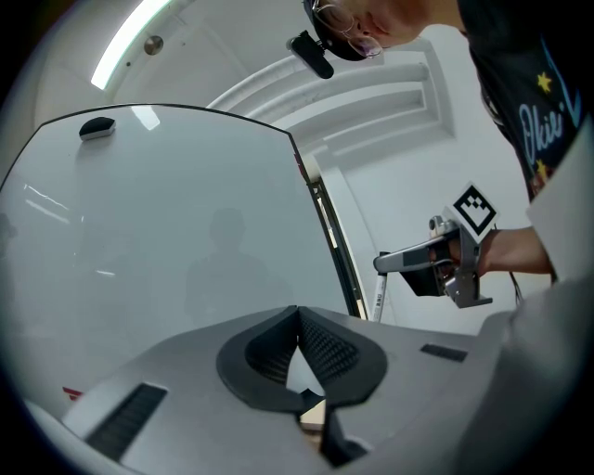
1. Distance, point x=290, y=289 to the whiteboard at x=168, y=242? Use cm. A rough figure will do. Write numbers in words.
twenty-seven centimetres
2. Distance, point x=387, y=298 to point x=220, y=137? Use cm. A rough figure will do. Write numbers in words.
ninety-six centimetres
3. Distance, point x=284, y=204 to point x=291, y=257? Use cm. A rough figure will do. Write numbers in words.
fifteen centimetres
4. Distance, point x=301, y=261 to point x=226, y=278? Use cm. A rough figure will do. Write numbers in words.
eighteen centimetres
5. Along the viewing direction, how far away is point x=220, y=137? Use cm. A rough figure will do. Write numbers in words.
thirty-six centimetres
